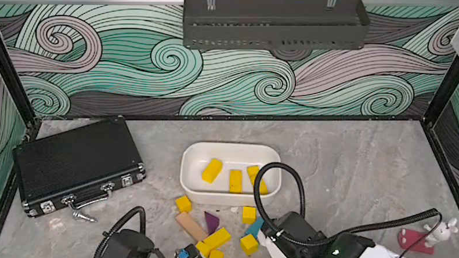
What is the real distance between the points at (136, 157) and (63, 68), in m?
0.333
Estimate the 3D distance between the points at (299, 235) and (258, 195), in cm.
9.1
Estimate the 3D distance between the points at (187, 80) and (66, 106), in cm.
37.7
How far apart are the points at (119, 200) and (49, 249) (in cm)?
19.5
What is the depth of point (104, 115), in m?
1.267
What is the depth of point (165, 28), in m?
1.062
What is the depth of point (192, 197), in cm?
102.8
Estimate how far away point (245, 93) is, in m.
1.227
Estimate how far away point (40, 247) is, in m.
0.970
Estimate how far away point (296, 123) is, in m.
1.235
